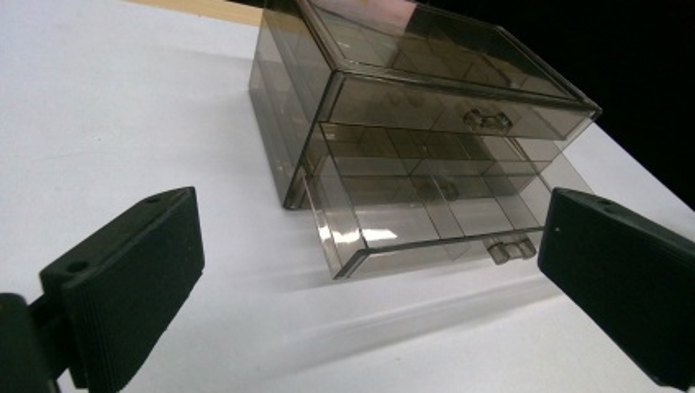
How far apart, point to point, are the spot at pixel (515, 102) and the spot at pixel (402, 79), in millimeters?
92 millimeters

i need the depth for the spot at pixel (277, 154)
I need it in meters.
0.238 meters

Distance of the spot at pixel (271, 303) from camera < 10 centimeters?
no

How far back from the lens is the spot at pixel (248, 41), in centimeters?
35.9 centimeters

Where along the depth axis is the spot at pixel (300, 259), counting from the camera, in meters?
0.214 meters

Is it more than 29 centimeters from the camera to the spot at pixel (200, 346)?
no

